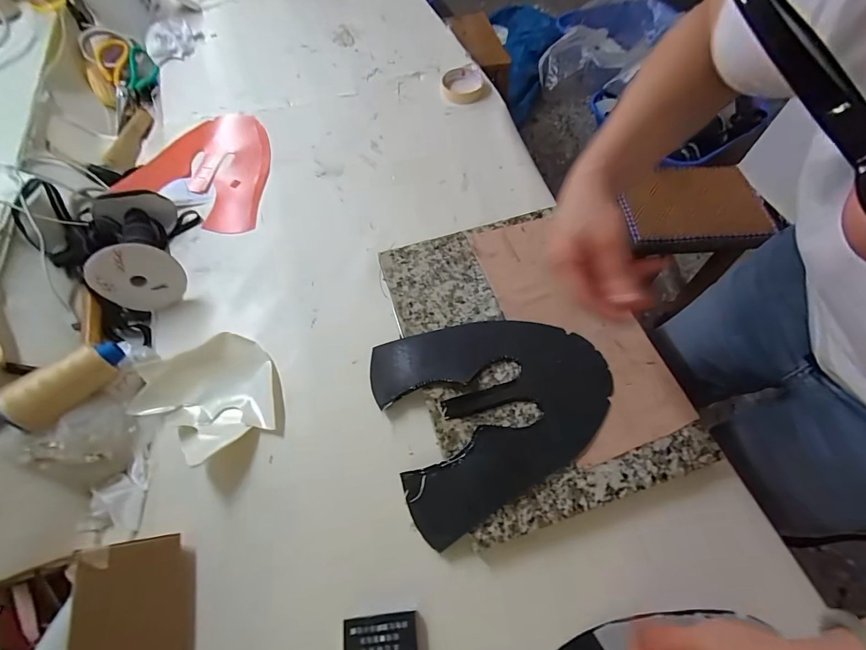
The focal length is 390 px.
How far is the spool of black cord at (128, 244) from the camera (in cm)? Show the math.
Endpoints: (134, 191), (134, 311)
Real size: about 16.0 cm
Size in pixels = 311 - 191 = 120 px
Distance from the camera = focal length * real size / size in pixels = 390 * 16.0 / 120 = 52.0 cm
